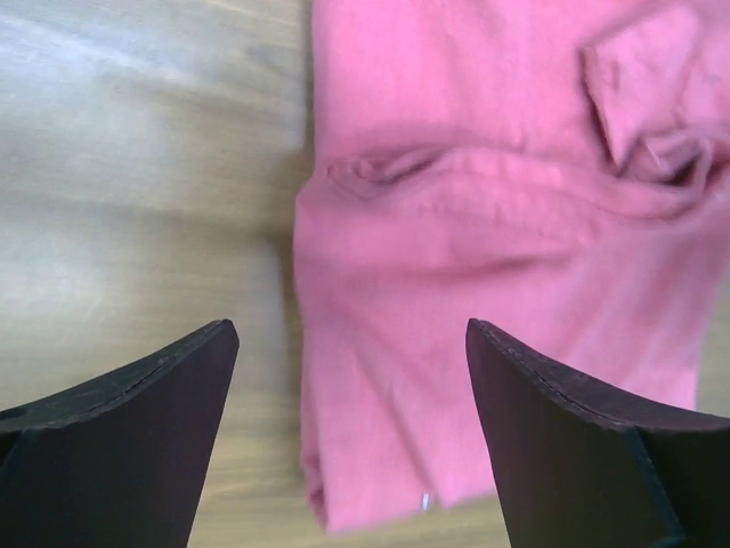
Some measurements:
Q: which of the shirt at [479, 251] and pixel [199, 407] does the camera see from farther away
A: shirt at [479, 251]
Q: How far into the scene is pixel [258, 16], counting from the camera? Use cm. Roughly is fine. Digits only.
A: 17
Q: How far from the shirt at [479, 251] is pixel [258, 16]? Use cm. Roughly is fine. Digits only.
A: 14
